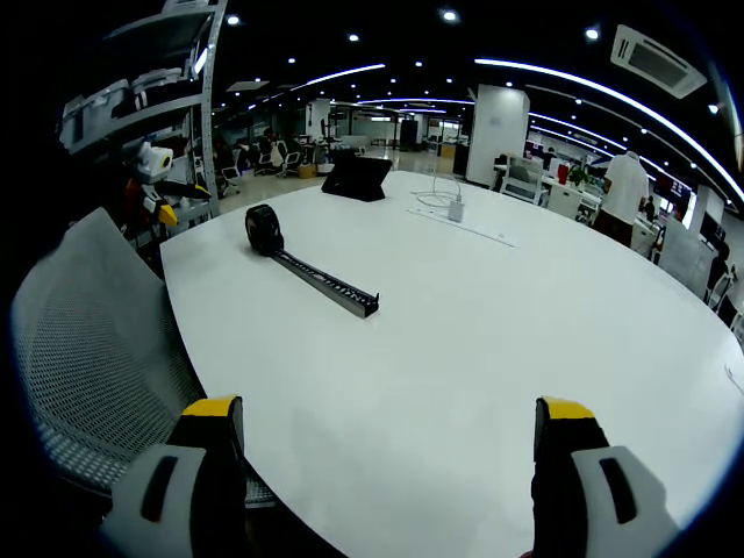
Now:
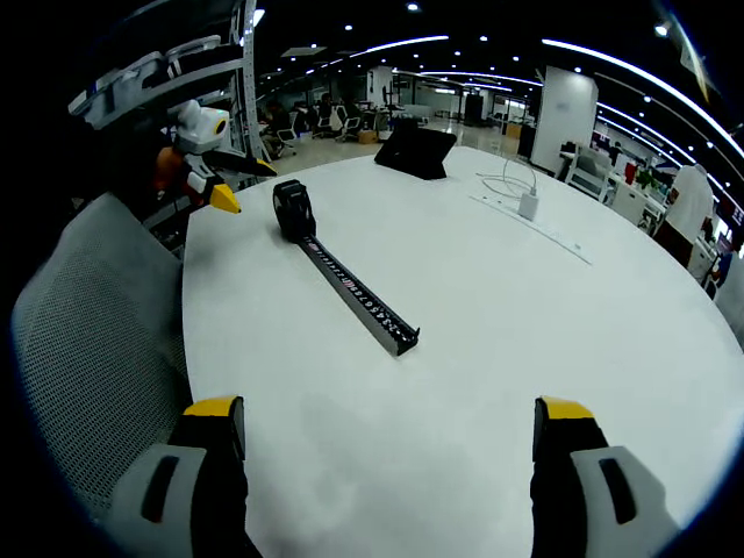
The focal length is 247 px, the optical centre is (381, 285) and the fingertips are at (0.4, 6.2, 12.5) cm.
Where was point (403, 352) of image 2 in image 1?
[369, 314]
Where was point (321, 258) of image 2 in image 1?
[292, 264]
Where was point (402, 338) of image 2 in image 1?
[366, 304]
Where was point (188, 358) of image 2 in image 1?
[194, 364]
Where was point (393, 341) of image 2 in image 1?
[361, 308]
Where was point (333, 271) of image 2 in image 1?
[304, 271]
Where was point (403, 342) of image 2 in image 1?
[368, 306]
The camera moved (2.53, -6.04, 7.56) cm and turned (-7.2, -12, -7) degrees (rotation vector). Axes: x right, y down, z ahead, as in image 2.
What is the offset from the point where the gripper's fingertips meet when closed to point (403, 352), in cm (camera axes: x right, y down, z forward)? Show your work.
Match in image 1: (369, 314)
Lens distortion: small
With the camera's turn undone = (369, 314) rotated by (7.2, 12, 7) degrees = (419, 284)
Disparity in y = 284 - 352 = -68 px
Pixels from centre = 284 - 285 = -1 px
Depth = (focal length × move down - pixels from centre × move ahead) / disparity = (247 × (-6.04) - (-1) × 7.56) / (-68) = (-1491.88 - (-7.56)) / (-68) = -1484.32 / (-68) = 21.8 cm
Right of the camera ≈ 2.0 cm
Down from the camera ≈ 6.1 cm
From the fingertips = (right, down, depth) - fingertips = (2.0, 6.1, 21.8) - (0.4, 6.2, 12.5) = (1.6, -0.1, 9.3) cm
Between the fingers? no
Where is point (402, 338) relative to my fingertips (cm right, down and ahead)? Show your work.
Match in image 1: (366, 304)
Lens distortion: small
With the camera's turn undone = (366, 304) rotated by (7.2, 12, 7) degrees = (418, 274)
Disparity in y = 274 - 338 = -64 px
Pixels from centre = 274 - 285 = -11 px
Depth = (focal length × move down - pixels from centre × move ahead) / disparity = (247 × (-6.04) - (-11) × 7.56) / (-64) = (-1491.88 - (-83.16)) / (-64) = -1408.72 / (-64) = 22.0 cm
Right of the camera = (x - centre x) × depth / focal length = (402 - 381) × 22.0 / 247 = 1.9 cm
Down from the camera = (y - centre y) × depth / focal length = (338 - 285) × 22.0 / 247 = 4.7 cm
From the fingertips = (right, down, depth) - fingertips = (1.9, 4.7, 22.0) - (0.4, 6.2, 12.5) = (1.5, -1.5, 9.5) cm
Between the fingers? no
